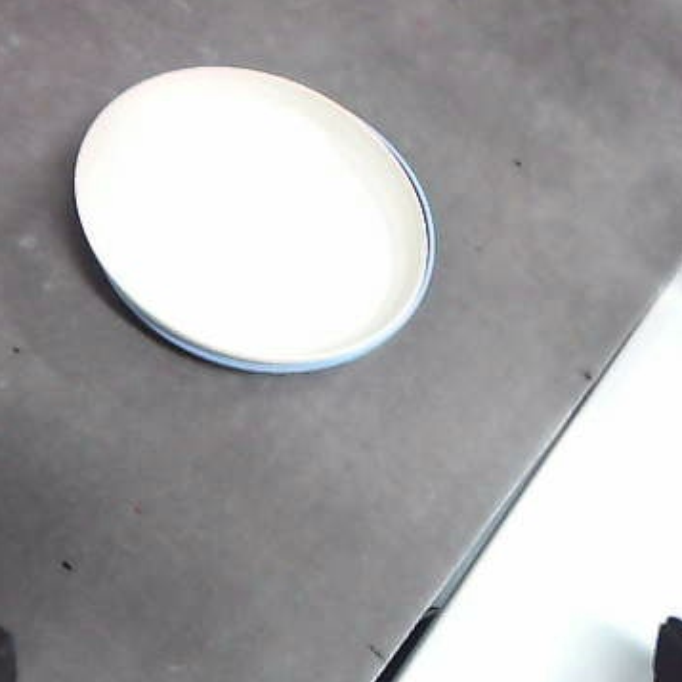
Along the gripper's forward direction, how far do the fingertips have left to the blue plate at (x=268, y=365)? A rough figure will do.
Close to 353 millimeters.
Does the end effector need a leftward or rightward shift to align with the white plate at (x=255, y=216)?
Left.
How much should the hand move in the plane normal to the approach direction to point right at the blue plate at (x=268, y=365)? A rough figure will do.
Move 40 millimeters to the left and 58 millimeters down.
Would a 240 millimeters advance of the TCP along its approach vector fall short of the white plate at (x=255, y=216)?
yes
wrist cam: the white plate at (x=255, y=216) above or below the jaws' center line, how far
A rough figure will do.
14 millimeters up in the wrist view.
